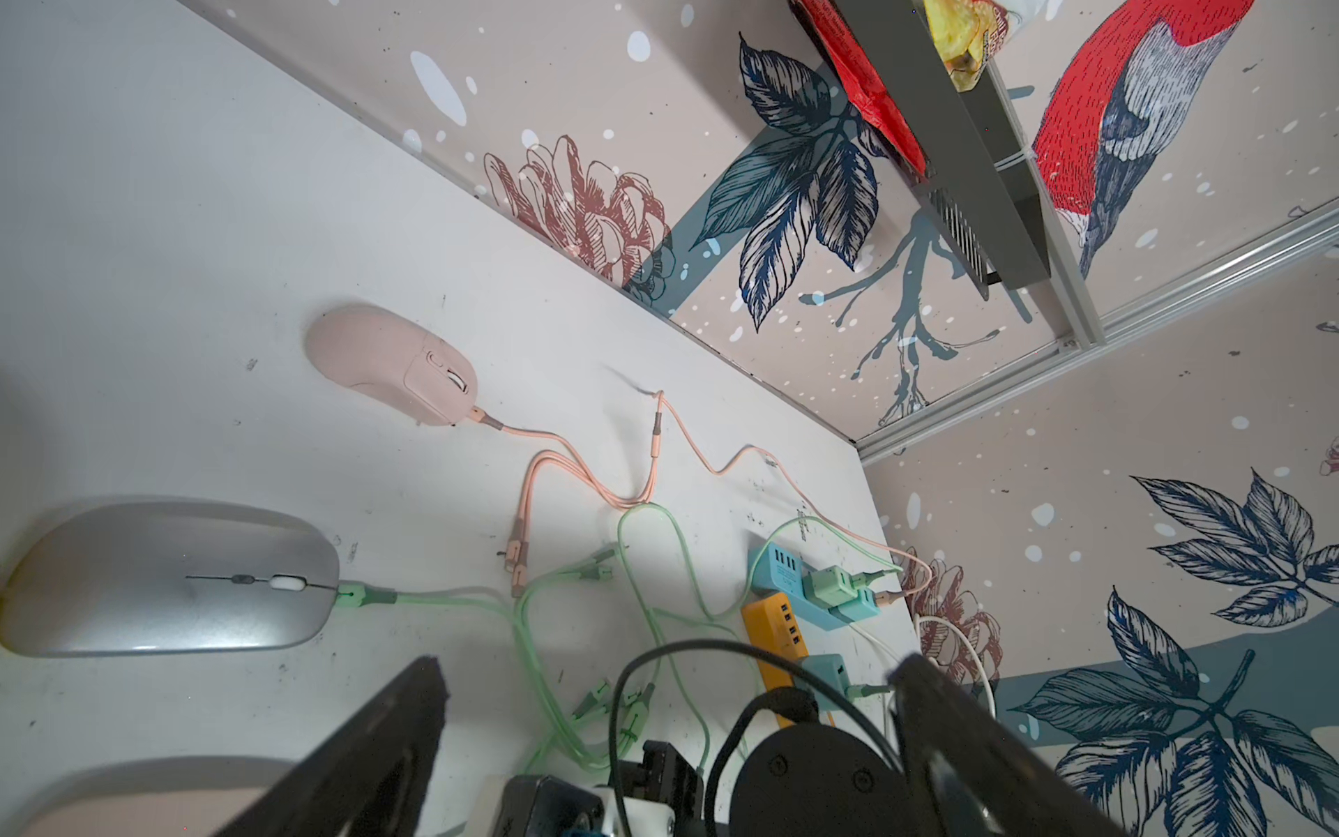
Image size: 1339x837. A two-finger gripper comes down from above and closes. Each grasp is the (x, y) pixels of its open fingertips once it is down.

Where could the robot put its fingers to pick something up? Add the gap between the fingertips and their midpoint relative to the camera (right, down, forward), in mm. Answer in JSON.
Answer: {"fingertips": [[420, 442], [467, 352]], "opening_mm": 90, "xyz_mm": [-169, -11, 359]}

